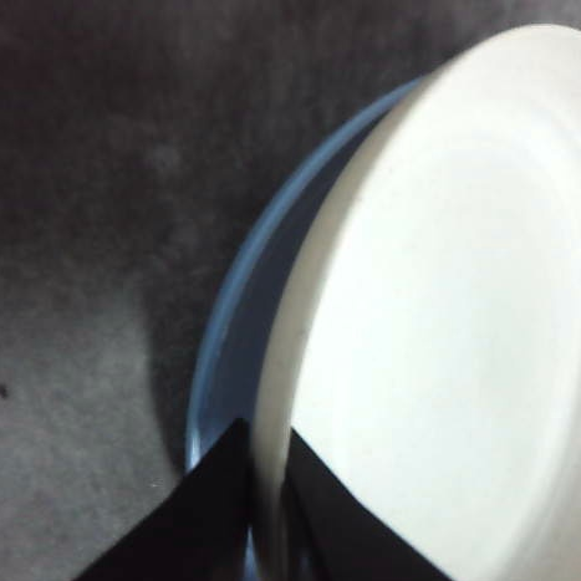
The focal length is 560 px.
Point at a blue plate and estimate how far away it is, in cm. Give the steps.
Location: (245, 307)
Endpoints: (185, 455), (350, 118)
Size in pixels = sqrt((350 - 185)^2 + (455 - 118)^2) = 375 px
Real size: about 11.0 cm
Depth = focal length * real size / size in pixels = 560 * 11.0 / 375 = 16.4 cm
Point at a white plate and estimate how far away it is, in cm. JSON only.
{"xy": [458, 353], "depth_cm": 18.0}
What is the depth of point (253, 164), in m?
0.157
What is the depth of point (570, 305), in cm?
21.8
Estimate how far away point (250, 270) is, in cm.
15.4
